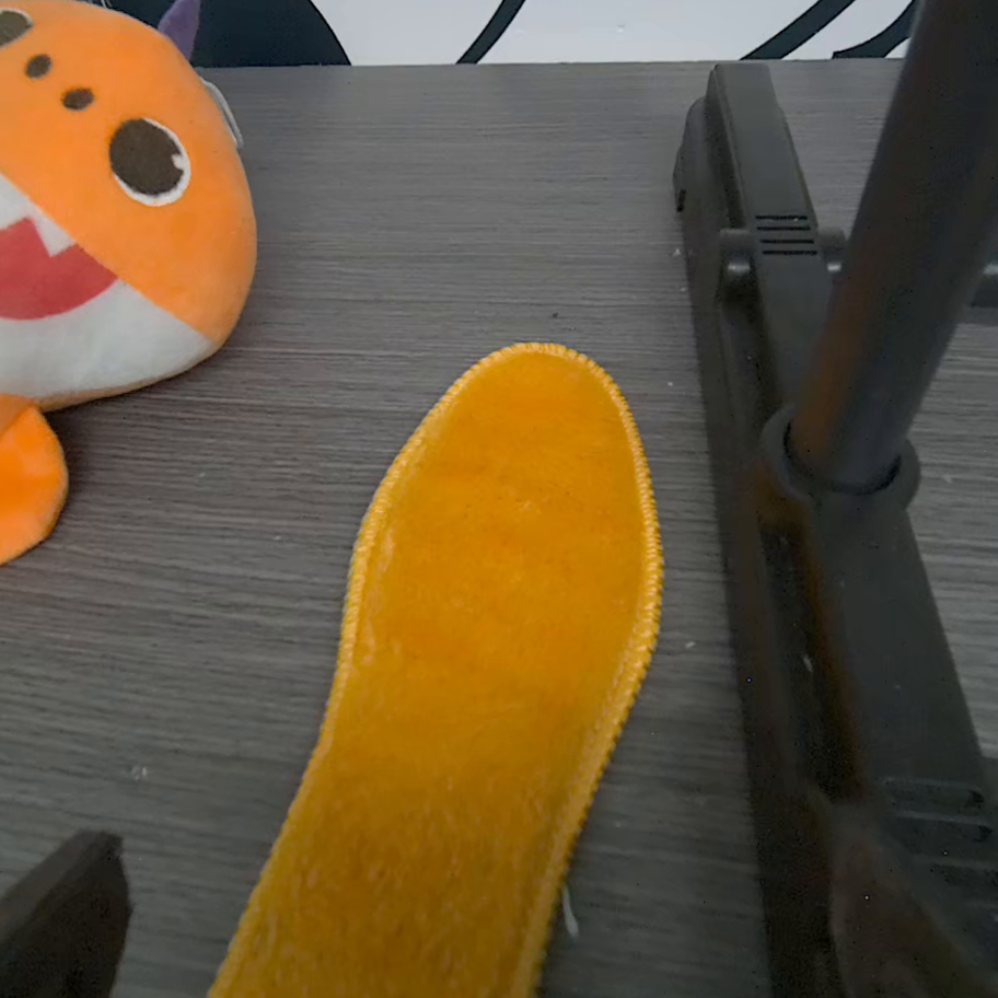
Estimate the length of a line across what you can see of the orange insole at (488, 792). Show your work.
True span ≈ 5.9 cm
Endpoints: (320, 734), (584, 826)
Span in pixels = √((584 - 320)² + (826 - 734)²) = 280 px
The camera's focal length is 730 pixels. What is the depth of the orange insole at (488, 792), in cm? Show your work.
Depth = focal length · true span / span in pixels = 730 · 5.9 / 280 = 15.4 cm
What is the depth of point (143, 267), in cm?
20.7
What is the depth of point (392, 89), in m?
0.383
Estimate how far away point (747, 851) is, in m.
0.147
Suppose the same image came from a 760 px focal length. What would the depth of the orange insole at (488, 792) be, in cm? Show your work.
Depth = focal length · true span / span in pixels = 760 · 5.9 / 280 = 16.0 cm
